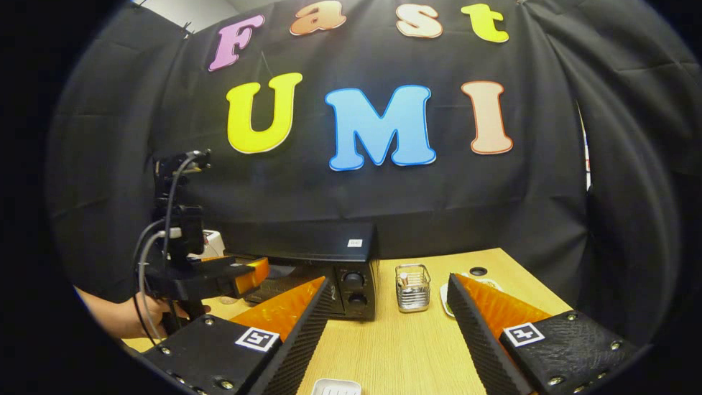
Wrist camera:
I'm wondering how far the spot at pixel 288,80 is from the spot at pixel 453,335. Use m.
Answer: 0.992
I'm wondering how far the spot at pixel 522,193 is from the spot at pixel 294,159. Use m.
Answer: 0.820
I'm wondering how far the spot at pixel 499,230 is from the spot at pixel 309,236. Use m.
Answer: 0.637
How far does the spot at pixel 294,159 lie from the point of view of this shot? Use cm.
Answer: 78.0
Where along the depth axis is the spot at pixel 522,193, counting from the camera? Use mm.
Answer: 658
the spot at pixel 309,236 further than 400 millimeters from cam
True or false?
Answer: true
